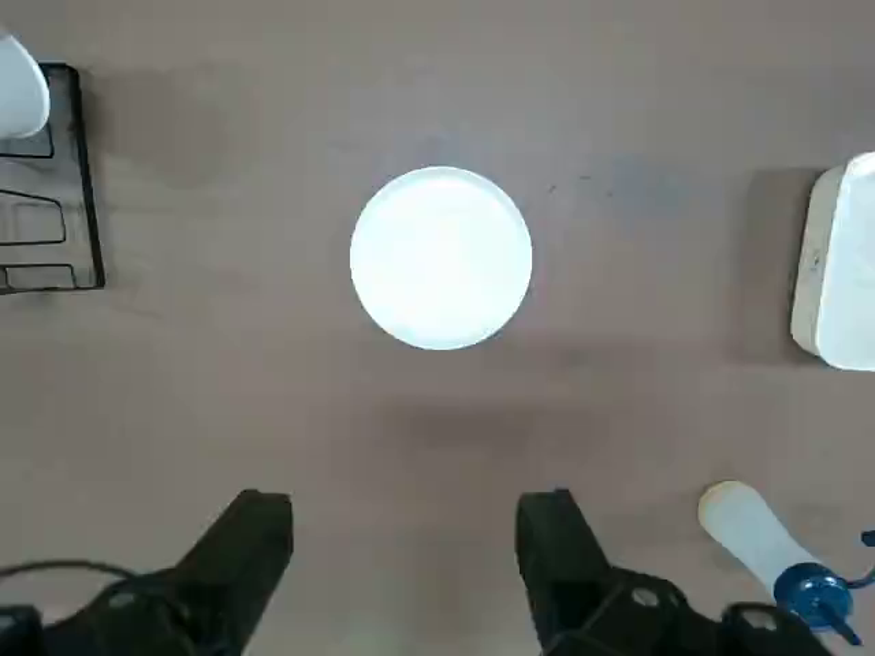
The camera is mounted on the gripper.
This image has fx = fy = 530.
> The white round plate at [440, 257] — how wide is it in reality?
7.3 inches
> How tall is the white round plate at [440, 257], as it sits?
0.8 inches
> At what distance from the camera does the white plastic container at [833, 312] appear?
19.2 inches
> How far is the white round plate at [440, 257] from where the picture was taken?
21.8 inches
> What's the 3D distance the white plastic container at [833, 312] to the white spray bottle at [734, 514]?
8.8 inches
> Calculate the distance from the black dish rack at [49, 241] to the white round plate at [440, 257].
16.6 inches
